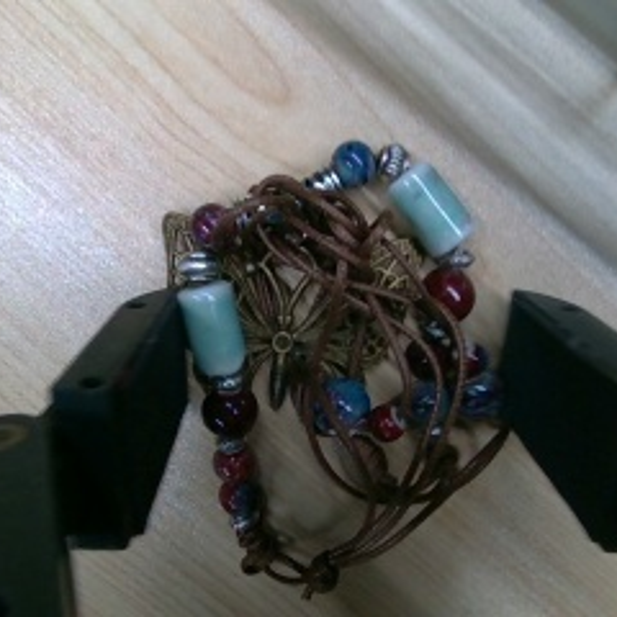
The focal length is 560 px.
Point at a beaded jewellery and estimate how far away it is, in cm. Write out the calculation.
Position in the image: (307, 299)
Edge pixels: (305, 183), (388, 546)
Span in the image = sqrt((388 - 305)^2 + (546 - 183)^2) = 372 px
True span: about 7.0 cm
Depth = focal length * true span / span in the image = 560 * 7.0 / 372 = 10.5 cm
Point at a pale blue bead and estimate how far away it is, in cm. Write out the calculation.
Position in the image: (433, 209)
Edge pixels: (407, 173), (456, 245)
Span in the image = sqrt((456 - 407)^2 + (245 - 173)^2) = 87 px
True span: about 1.5 cm
Depth = focal length * true span / span in the image = 560 * 1.5 / 87 = 9.7 cm
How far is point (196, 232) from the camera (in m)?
0.09
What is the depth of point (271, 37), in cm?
10.2
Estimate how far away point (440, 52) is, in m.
0.10
